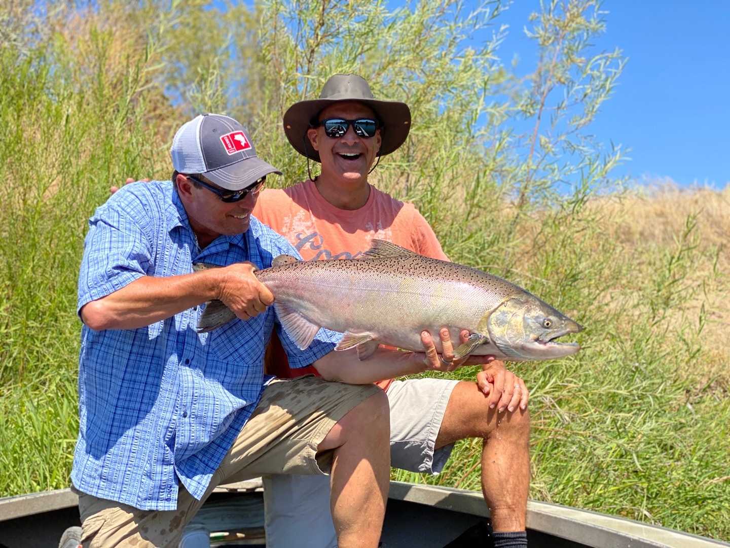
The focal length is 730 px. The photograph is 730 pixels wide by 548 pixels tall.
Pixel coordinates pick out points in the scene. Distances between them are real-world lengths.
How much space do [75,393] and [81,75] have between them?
14.2 feet

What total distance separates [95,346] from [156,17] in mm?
9298

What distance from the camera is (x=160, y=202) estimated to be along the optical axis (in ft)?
9.70

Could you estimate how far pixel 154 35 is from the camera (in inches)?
386

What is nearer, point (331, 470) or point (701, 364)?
point (331, 470)

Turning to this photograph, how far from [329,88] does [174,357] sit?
1980 millimetres

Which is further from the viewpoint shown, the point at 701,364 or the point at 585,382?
the point at 701,364

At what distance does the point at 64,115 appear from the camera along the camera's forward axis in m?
6.90

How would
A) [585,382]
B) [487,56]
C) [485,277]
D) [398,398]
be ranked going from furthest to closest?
[487,56]
[585,382]
[398,398]
[485,277]

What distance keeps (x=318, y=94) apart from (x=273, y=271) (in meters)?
3.37

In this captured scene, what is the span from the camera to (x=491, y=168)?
6.04 m

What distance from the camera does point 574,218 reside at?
19.9 ft

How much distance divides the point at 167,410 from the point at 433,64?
479 centimetres

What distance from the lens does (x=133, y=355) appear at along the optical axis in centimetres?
278

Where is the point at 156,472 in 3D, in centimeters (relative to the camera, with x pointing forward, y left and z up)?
(276, 79, -75)

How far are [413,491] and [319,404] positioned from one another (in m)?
0.99

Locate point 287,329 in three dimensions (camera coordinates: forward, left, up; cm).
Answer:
(310, 33, -24)

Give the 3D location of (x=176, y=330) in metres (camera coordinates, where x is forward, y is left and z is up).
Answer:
(2.87, 0.75, -0.22)

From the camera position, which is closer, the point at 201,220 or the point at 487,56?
the point at 201,220

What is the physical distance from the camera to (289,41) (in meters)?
6.16

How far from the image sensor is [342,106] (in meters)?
4.16

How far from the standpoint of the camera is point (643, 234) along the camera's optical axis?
14.4 m

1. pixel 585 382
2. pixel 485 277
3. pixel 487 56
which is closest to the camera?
pixel 485 277
